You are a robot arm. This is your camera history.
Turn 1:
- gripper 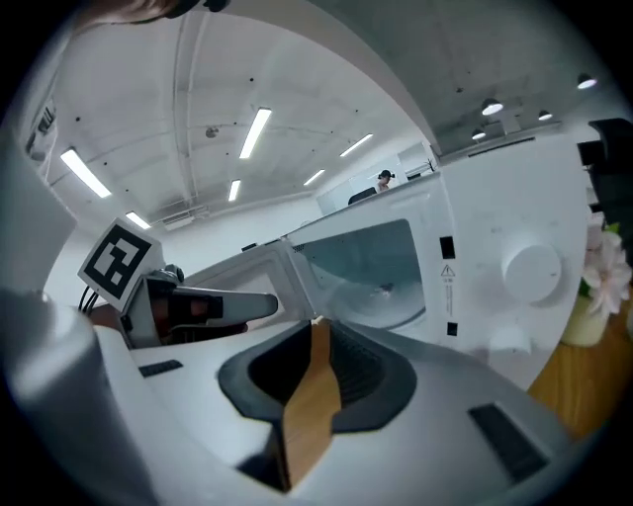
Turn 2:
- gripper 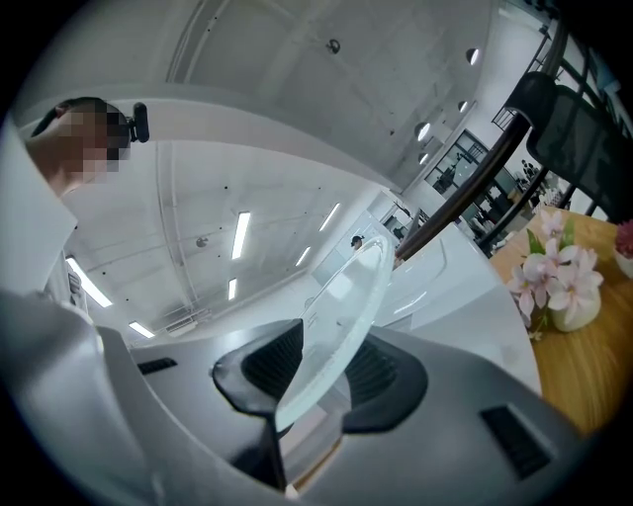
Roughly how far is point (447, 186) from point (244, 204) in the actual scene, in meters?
It comes to 5.9 m.
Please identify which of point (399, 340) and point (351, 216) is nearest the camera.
The nearer one is point (399, 340).
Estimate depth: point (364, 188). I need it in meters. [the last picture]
Approximately 4.5 m.
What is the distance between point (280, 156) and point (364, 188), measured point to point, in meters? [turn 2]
approx 3.0 m
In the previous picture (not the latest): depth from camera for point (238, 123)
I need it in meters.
2.0 m, roughly.
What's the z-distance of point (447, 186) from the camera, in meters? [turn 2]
Looks like 3.9 m.
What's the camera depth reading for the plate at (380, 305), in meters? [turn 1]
The depth is 0.3 m.
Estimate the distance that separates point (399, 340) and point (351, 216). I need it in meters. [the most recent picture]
They're about 5.2 m apart.
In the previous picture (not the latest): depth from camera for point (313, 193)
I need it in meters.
6.0 m or so.
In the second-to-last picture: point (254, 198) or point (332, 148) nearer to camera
Point (332, 148) is closest.
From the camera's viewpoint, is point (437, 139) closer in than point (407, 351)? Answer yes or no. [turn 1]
no
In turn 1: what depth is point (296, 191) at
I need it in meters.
Looks like 5.3 m.
